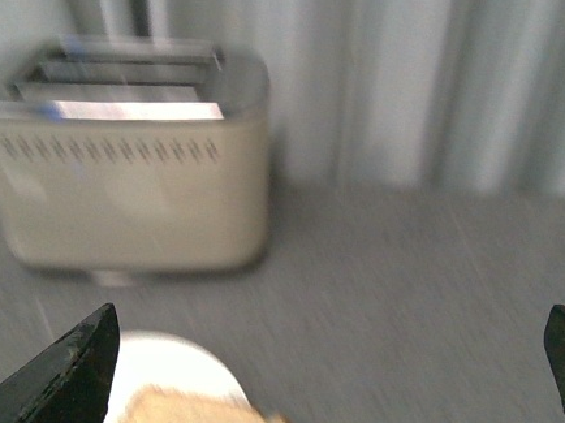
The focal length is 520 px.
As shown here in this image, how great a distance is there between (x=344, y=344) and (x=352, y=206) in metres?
0.211

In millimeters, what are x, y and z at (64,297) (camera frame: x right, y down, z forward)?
(-201, 79, 477)

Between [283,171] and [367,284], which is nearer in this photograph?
[367,284]

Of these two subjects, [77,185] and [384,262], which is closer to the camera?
[77,185]

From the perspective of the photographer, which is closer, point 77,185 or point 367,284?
point 77,185

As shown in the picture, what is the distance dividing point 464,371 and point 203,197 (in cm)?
25.8

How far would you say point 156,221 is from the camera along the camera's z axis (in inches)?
17.58

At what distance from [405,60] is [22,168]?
1.325 feet

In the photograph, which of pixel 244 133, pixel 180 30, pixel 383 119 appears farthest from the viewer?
pixel 383 119

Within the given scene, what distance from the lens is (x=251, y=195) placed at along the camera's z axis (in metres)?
0.455

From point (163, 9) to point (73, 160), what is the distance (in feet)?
0.741

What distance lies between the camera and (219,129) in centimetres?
40.0

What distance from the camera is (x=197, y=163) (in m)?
0.415

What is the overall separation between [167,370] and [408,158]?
0.387 m

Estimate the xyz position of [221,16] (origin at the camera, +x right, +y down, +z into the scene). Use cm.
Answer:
(-6.9, -22.3, 58.7)

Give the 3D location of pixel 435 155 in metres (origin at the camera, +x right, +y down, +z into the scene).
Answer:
(0.197, -0.072, 0.668)

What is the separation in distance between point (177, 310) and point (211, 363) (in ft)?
0.270

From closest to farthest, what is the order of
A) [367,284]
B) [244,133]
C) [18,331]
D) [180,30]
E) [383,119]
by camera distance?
1. [244,133]
2. [18,331]
3. [367,284]
4. [180,30]
5. [383,119]

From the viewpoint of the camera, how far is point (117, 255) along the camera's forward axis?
0.468m

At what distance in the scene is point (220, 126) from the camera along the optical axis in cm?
40.0

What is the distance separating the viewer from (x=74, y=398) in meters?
0.082

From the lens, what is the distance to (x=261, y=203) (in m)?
0.474

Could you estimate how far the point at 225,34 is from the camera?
0.600m
